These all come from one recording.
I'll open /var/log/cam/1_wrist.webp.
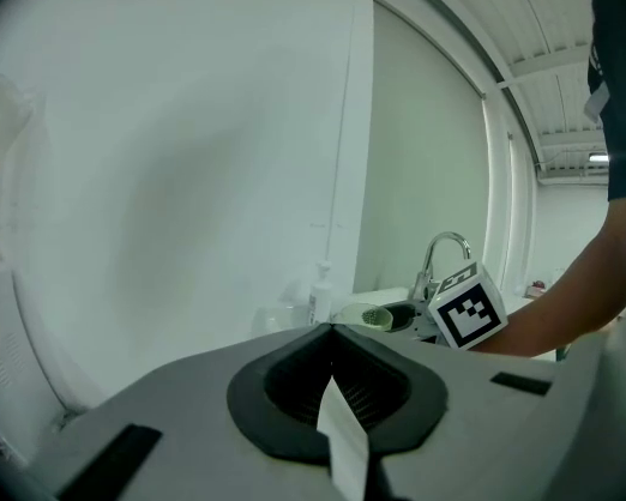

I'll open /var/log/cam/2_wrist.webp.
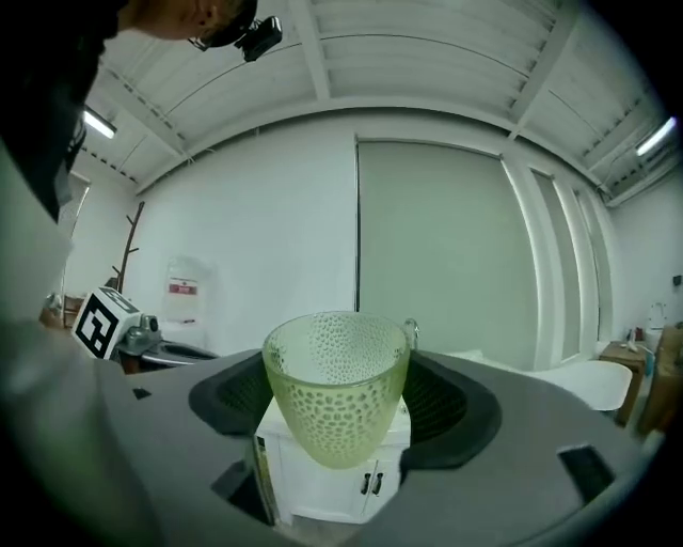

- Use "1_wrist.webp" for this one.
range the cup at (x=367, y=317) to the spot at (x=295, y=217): 0.264m
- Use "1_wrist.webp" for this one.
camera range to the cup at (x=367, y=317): 0.286m
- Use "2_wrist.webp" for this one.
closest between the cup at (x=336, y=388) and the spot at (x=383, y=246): the cup at (x=336, y=388)
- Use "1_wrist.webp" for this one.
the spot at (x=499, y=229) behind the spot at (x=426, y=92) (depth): 0.392m
